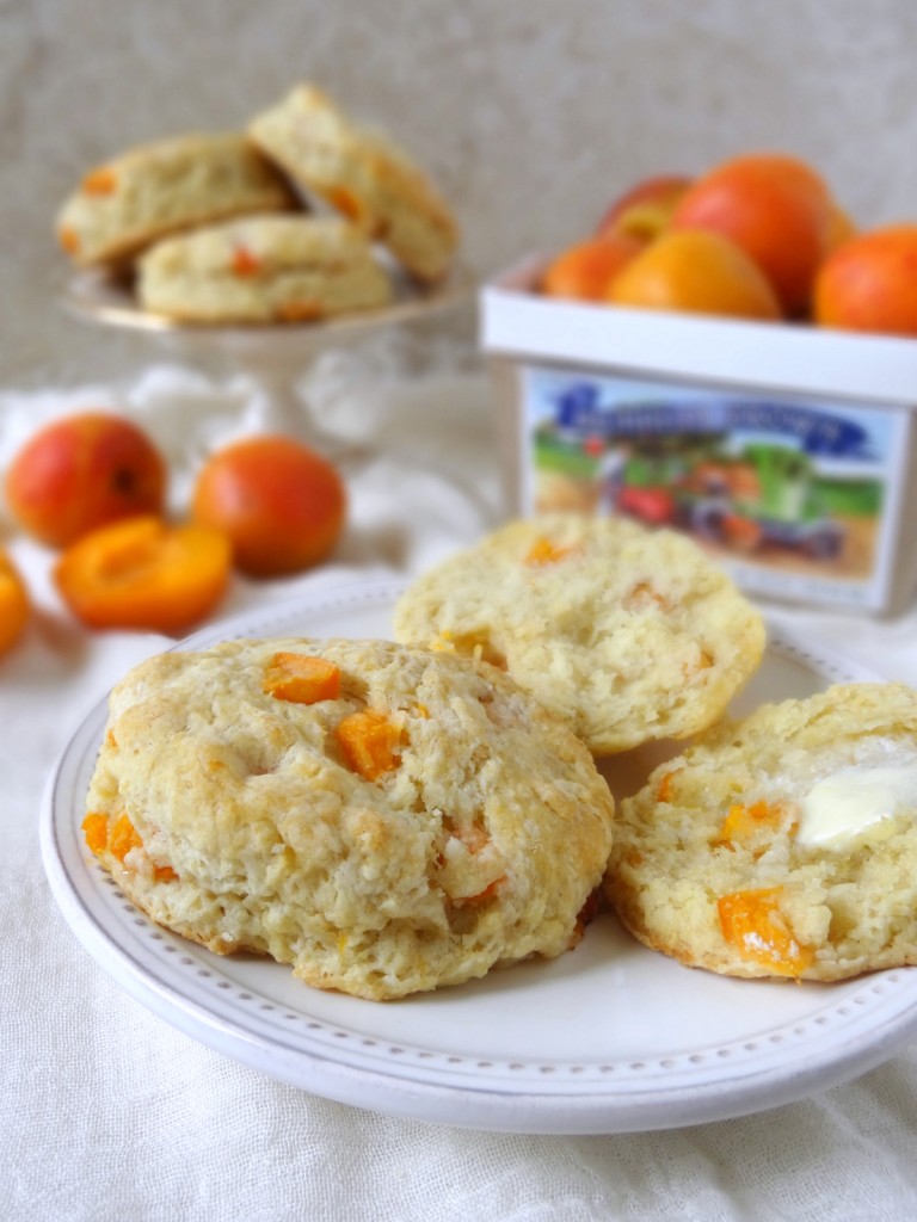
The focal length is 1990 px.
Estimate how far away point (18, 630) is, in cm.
43.8
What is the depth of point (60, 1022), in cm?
33.8
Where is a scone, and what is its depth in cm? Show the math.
Pixel: (348, 812)
Edge pixels: (98, 767), (604, 856)
Span in pixels = √((604 − 98)² + (856 − 767)²) = 514 px
True span ≈ 8.2 cm
Depth = focal length × true span ÷ span in pixels = 1990 × 8.2 ÷ 514 = 31.7 cm
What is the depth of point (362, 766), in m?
0.320
